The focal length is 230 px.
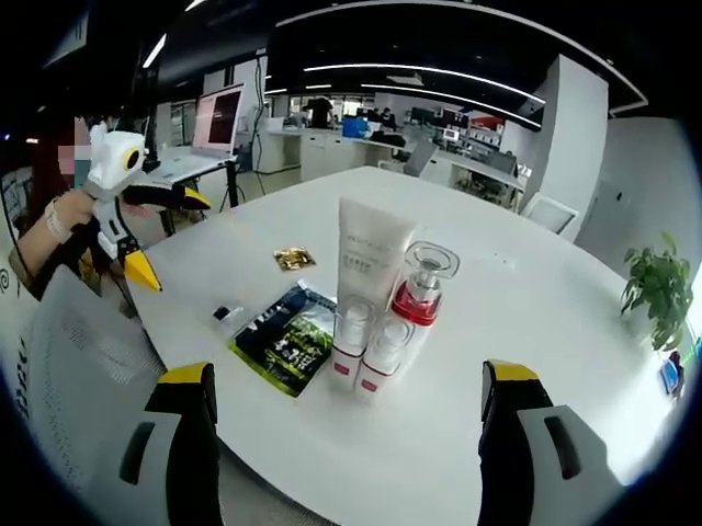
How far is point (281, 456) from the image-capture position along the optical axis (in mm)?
158

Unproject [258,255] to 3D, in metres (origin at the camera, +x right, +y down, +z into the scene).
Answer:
(-0.169, -0.016, 0.418)

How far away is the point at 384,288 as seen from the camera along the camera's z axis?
0.177m

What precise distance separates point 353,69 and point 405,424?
6085 millimetres

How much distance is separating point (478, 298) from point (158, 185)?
53.1 centimetres

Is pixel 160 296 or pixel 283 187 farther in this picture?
pixel 283 187

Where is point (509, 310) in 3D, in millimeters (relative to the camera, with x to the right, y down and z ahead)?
(297, 85, 346)

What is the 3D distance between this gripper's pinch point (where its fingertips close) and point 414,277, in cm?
6.7

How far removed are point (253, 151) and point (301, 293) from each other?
3727 millimetres

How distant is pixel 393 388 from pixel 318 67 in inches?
232.37

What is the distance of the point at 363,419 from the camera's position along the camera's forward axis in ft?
0.661

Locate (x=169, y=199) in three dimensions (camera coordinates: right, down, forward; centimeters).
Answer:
(-23.3, -8.4, 23.1)

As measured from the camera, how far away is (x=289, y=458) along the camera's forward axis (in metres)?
0.158

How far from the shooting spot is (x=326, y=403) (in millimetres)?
213

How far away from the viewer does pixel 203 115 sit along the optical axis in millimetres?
600

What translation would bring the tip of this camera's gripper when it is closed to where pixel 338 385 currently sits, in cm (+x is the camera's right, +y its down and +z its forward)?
(-2.1, 7.7, 10.2)

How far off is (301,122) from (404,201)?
3770 mm

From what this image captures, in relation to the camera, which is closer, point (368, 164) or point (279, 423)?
point (279, 423)

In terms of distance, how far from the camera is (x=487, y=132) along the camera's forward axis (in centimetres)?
384.8

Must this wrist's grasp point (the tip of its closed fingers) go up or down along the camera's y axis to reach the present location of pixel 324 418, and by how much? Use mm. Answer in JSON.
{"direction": "down", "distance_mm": 102}

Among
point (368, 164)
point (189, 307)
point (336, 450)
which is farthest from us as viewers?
point (368, 164)

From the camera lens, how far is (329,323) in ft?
0.991

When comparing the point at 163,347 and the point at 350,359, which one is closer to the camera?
the point at 350,359

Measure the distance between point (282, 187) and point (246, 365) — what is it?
291.4 centimetres

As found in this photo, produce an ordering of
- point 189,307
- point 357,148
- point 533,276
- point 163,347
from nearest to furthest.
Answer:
point 163,347, point 189,307, point 533,276, point 357,148

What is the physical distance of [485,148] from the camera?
3799mm

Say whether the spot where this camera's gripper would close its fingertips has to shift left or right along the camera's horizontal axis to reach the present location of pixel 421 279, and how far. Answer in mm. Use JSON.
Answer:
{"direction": "right", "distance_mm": 41}
